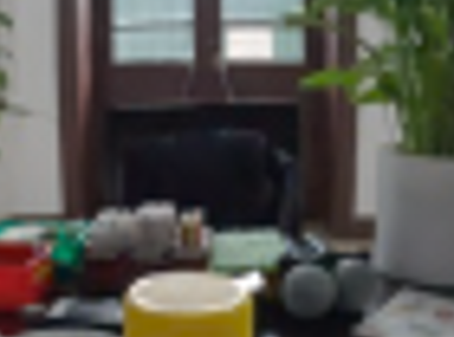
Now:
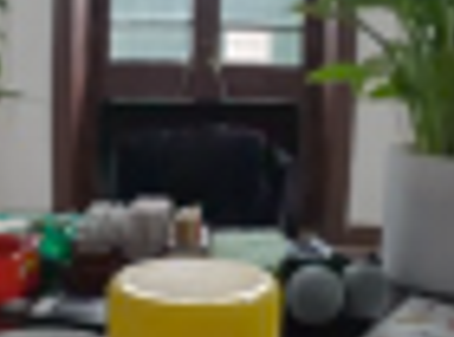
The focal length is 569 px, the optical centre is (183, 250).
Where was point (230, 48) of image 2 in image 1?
[232, 47]
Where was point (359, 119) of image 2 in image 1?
[360, 116]
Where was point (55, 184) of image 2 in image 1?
[64, 189]
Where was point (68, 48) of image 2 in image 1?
[72, 53]
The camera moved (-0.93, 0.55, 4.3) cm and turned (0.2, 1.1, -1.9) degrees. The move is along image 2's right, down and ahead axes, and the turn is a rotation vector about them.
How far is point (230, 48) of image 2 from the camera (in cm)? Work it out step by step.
Same point in image 1: (232, 47)
Lens distortion: too large to triangulate
Depth by eye ≈ 354.0 cm
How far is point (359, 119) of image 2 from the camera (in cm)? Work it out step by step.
Same point in image 1: (360, 116)
Lens distortion: too large to triangulate
Depth by eye ≈ 323.4 cm
